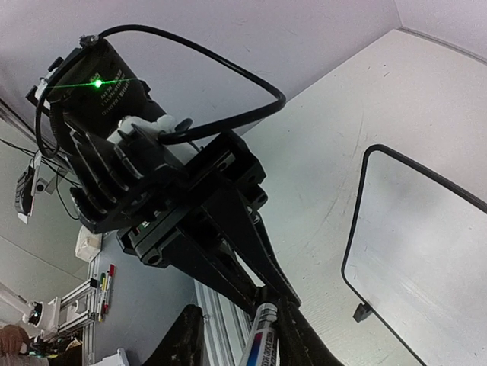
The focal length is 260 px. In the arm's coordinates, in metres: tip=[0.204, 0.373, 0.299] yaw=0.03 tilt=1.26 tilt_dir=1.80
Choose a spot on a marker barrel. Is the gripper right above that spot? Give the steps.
Marker barrel: pixel (259, 343)
Where the gripper would land: (360, 348)
Gap right in the picture ≈ 0.015 m, after correcting for the viewing angle (in raw pixels, the point is left of the landing spot)
Gap up in the picture ≈ -0.014 m
Picture right, in the arm's axes = (cos(yaw), sin(yaw)) = (cos(0.03), sin(0.03)) = (1.000, 0.030)
Picture up, in the arm's axes = (-sin(yaw), cos(yaw)) = (-0.030, 1.000)
Move = gap right × picture right + gap up × picture up = 0.015 × (1.000, 0.030) + (-0.014) × (-0.030, 1.000) = (0.015, -0.014) m
Goal = tip + move = (0.204, 0.373) + (0.015, -0.014) = (0.219, 0.359) m
Distance to move = √(0.015² + (-0.014)²) = 0.021 m
Lined up (within 0.02 m)? 0.021 ≥ 0.02, so no
